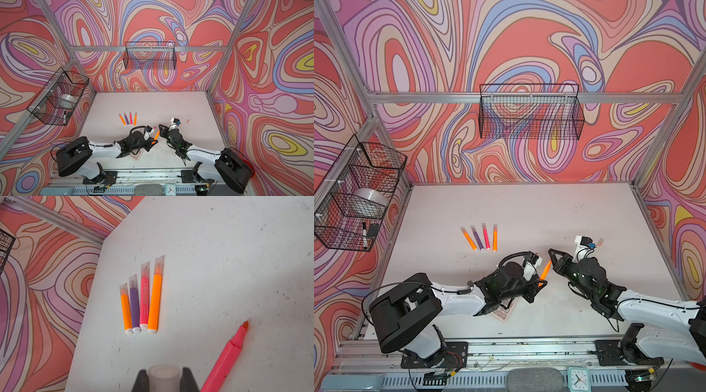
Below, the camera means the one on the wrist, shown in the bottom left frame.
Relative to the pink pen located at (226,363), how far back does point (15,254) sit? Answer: 465 mm
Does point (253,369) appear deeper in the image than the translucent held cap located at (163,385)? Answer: Yes
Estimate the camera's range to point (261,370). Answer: 202 mm
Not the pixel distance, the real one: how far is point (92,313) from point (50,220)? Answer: 389 mm
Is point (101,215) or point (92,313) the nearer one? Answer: Point (92,313)
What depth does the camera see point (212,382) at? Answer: 229 mm
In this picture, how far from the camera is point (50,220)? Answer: 764 mm
